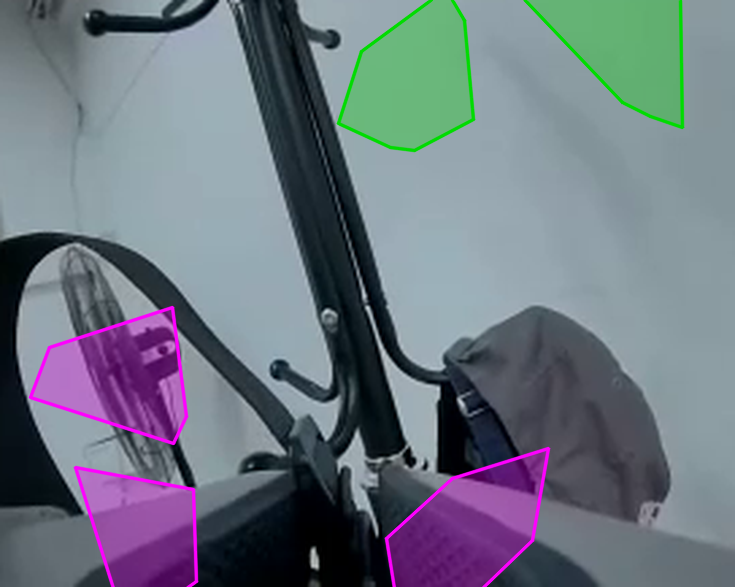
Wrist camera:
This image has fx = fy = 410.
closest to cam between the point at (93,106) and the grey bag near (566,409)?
grey bag near (566,409)
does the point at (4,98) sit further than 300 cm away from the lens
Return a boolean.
False
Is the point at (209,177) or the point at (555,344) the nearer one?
point at (555,344)
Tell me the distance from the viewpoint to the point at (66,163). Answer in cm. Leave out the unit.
179
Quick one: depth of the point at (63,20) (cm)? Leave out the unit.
176
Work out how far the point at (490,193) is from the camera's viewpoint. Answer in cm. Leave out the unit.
77
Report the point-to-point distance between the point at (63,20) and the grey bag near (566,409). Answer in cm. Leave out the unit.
294
